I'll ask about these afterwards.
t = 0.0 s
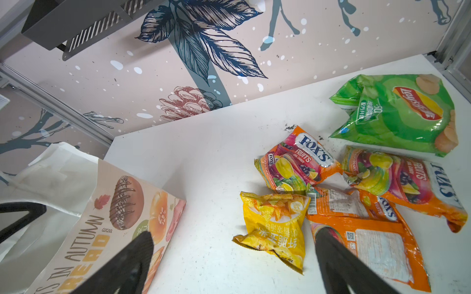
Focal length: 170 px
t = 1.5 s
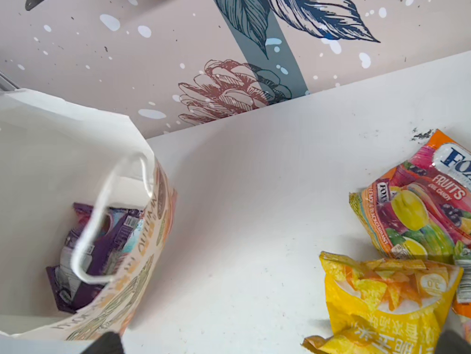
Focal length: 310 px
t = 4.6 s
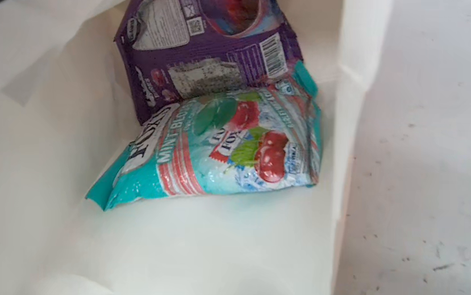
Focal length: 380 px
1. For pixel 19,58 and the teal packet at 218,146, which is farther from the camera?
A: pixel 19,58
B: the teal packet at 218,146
B
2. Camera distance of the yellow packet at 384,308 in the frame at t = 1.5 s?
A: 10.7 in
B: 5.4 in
A
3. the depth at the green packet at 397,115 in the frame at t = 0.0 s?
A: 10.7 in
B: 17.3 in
A
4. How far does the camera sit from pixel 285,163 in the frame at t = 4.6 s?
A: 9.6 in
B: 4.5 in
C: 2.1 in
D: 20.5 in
A
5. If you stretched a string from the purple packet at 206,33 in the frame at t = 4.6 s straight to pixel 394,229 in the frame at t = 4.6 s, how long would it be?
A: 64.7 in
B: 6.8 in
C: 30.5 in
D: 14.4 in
B
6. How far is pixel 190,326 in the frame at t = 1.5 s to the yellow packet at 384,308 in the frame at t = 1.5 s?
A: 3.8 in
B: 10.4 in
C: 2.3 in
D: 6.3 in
B
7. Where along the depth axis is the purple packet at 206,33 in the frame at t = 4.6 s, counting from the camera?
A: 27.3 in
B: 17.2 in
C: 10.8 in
C
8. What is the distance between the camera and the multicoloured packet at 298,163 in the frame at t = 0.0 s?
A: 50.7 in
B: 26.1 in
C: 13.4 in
C
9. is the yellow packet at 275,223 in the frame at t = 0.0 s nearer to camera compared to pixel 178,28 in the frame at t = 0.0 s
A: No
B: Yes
B
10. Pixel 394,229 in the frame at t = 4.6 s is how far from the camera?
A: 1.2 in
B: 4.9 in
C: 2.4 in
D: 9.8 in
D
